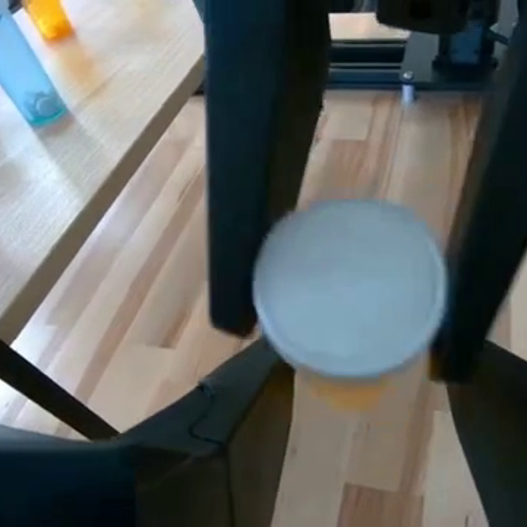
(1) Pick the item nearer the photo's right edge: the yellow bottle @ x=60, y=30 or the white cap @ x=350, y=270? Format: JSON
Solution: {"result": "the white cap"}
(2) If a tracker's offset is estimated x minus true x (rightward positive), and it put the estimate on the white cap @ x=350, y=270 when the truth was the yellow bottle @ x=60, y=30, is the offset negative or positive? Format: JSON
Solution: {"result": "positive"}
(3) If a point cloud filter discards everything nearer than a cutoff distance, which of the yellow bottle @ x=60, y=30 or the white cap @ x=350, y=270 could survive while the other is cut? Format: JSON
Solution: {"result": "the yellow bottle"}
